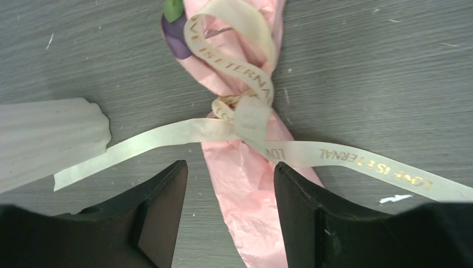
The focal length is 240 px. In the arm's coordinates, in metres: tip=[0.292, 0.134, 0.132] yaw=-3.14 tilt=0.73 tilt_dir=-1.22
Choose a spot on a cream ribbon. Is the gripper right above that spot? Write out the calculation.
Cream ribbon: at (242, 124)
Going straight down, the gripper lands at: (252, 143)
Offset right in the picture ≈ -0.009 m
Offset up in the picture ≈ 0.018 m
Picture right, in the arm's axes = (cos(yaw), sin(yaw)) = (cos(-3.14), sin(-3.14)) = (-1.000, -0.002)
Picture up, in the arm's axes = (-sin(yaw), cos(yaw)) = (0.002, -1.000)
Move = offset right × picture right + offset up × picture up = -0.009 × (-1.000, -0.002) + 0.018 × (0.002, -1.000) = (0.009, -0.018) m
New position = tip + move = (0.292, 0.134) + (0.009, -0.018) = (0.301, 0.116) m
Distance to move = √(0.009² + (-0.018)²) = 0.02012 m
Lined up (within 0.02 m)? 0.02012 ≥ 0.02, so no
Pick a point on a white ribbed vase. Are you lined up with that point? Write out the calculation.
White ribbed vase: at (54, 131)
Going straight down, the gripper lands at: (252, 143)
Offset right in the picture ≈ -0.200 m
Offset up in the picture ≈ 0.005 m
Picture right, in the arm's axes = (cos(yaw), sin(yaw)) = (cos(-3.14), sin(-3.14)) = (-1.000, -0.002)
Picture up, in the arm's axes = (-sin(yaw), cos(yaw)) = (0.002, -1.000)
Move = offset right × picture right + offset up × picture up = -0.200 × (-1.000, -0.002) + 0.005 × (0.002, -1.000) = (0.200, -0.005) m
New position = tip + move = (0.292, 0.134) + (0.200, -0.005) = (0.492, 0.129) m
Distance to move = √(0.200² + (-0.005)²) = 0.200 m
Lined up (within 0.02 m)? 0.200 ≥ 0.02, so no
